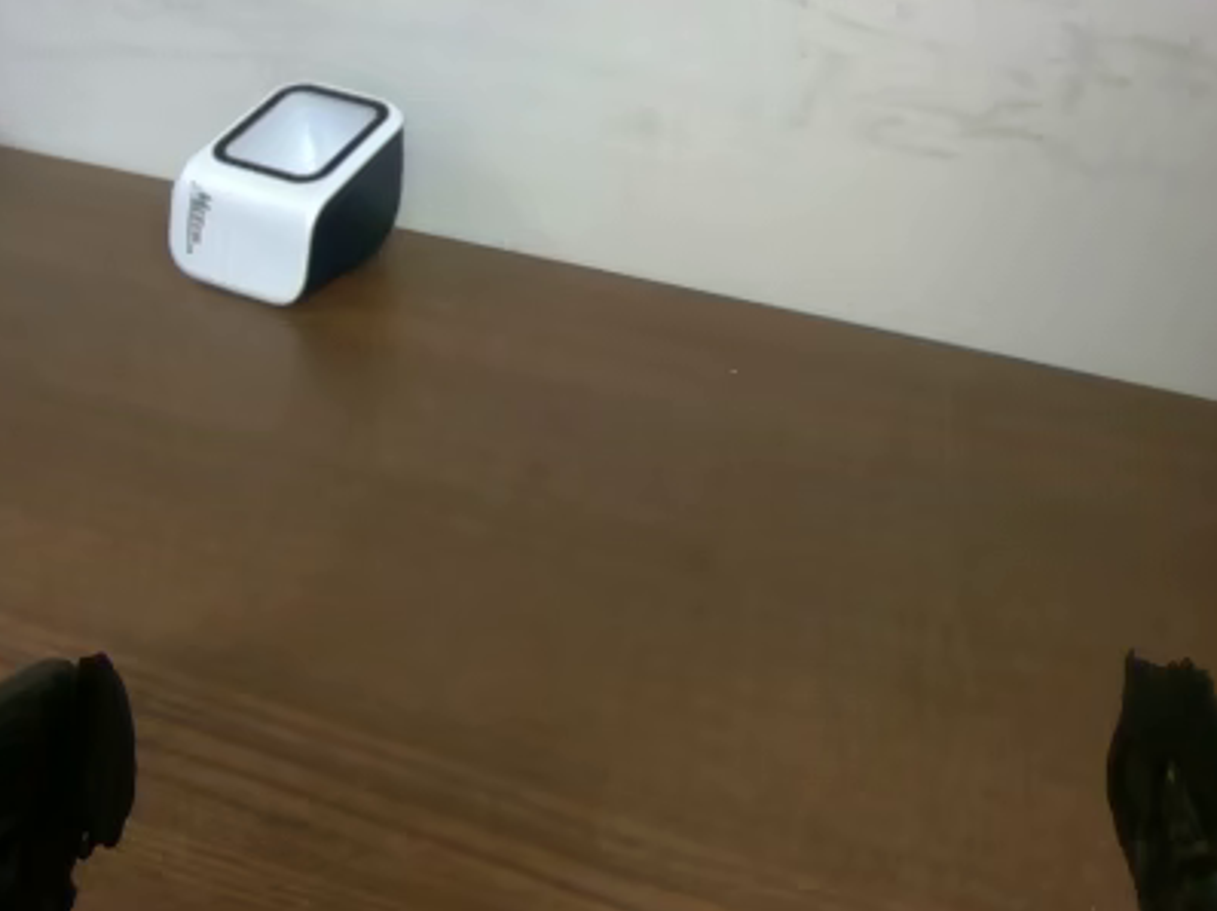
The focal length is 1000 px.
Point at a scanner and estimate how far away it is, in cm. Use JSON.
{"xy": [288, 194], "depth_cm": 52.2}
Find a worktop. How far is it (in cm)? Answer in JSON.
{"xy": [695, 518], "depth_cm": 42.4}
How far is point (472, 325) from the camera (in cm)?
55.1
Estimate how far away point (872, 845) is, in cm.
29.3
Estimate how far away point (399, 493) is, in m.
0.41
